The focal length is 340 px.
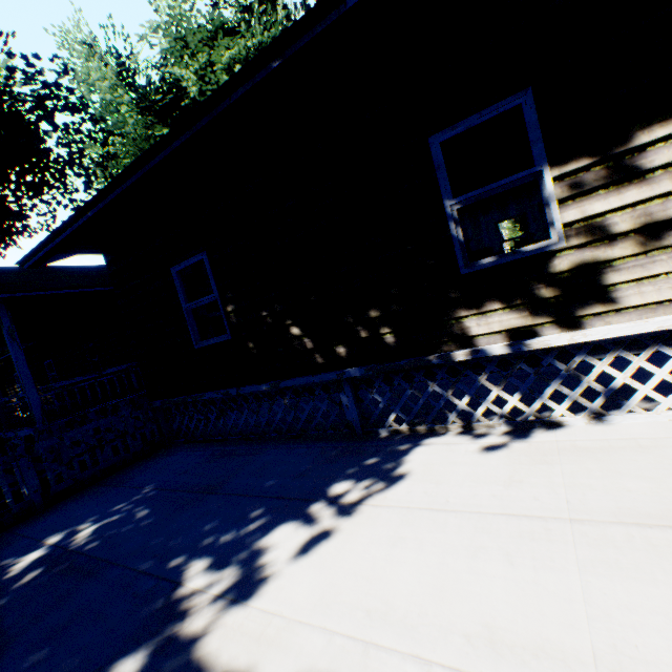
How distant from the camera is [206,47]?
28.4 metres

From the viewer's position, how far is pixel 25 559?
4.16 meters

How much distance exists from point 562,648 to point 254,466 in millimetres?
4151

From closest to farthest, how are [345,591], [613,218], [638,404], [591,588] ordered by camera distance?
1. [591,588]
2. [345,591]
3. [613,218]
4. [638,404]

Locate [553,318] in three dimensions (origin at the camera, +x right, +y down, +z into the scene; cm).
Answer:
(233, -19, 360)

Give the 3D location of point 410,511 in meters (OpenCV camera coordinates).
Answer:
(0.67, 1.60, 3.06)

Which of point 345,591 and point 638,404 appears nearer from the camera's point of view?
point 345,591

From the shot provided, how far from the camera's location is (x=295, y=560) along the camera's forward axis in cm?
285

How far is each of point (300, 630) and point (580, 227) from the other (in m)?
4.17

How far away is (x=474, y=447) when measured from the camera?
3.87 metres

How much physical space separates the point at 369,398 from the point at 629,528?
3112mm

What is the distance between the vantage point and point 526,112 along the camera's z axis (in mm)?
3361

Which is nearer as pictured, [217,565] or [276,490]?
[217,565]

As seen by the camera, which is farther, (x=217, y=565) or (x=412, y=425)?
(x=412, y=425)

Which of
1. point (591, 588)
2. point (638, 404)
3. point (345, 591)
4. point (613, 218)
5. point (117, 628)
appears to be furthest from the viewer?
point (638, 404)

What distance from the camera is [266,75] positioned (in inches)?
130

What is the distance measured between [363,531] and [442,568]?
791 mm

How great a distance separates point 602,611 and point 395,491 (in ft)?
5.98

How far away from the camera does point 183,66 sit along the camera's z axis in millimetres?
29125

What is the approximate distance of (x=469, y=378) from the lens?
6480 mm

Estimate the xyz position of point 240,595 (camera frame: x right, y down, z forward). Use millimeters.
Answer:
(-740, 2024, 2617)

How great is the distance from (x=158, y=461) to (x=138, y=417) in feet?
3.91

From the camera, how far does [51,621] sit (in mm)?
2922
